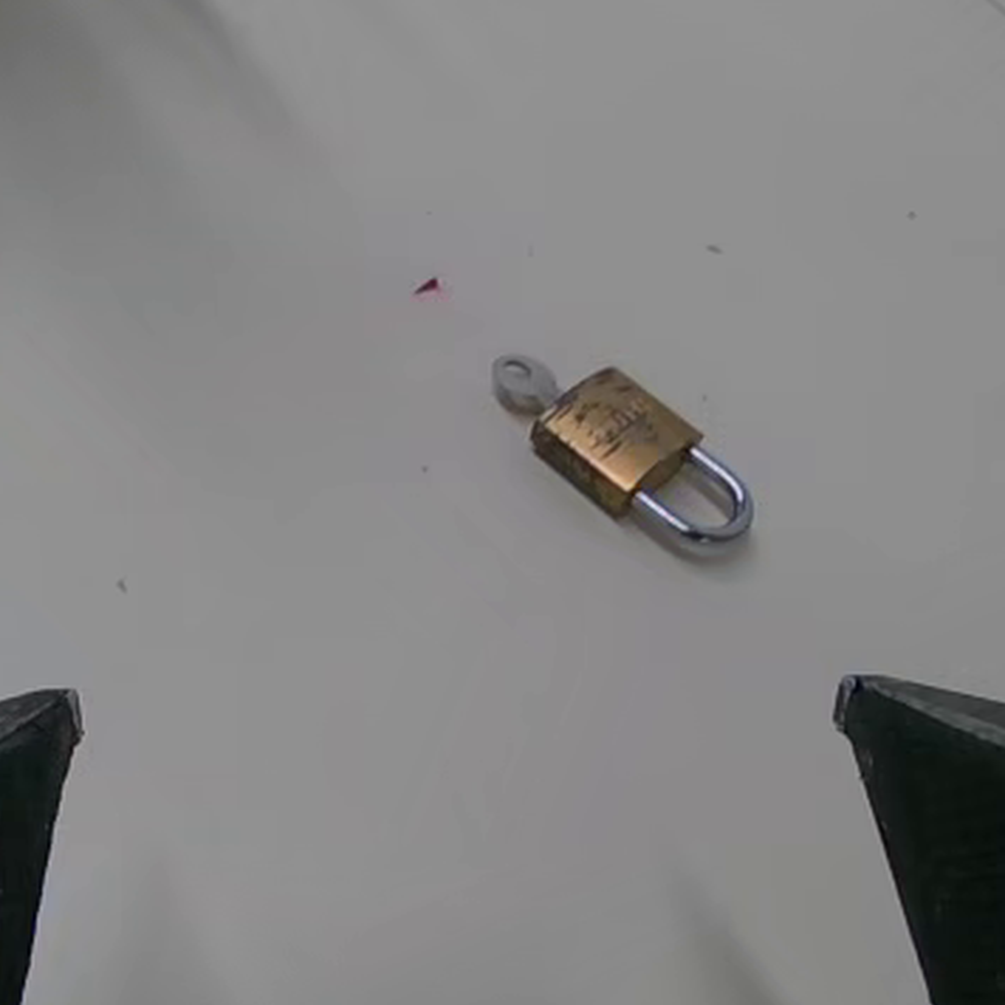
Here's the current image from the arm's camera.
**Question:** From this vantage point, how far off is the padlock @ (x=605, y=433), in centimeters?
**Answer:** 20.5 cm

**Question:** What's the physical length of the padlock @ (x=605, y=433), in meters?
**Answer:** 0.057 m

